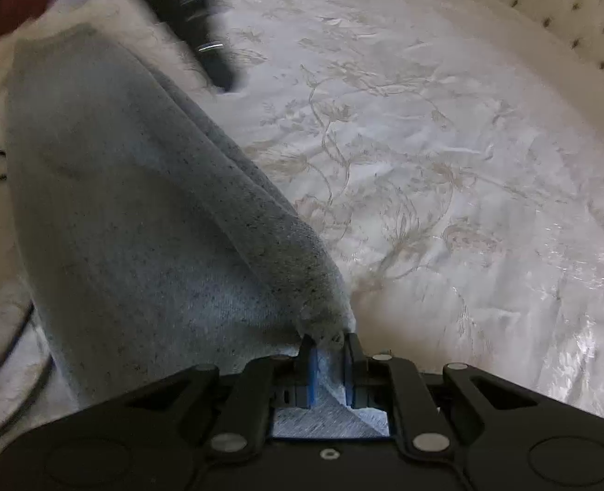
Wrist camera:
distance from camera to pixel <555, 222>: 0.32 meters
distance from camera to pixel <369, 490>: 0.04 meters
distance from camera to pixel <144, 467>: 0.05 meters
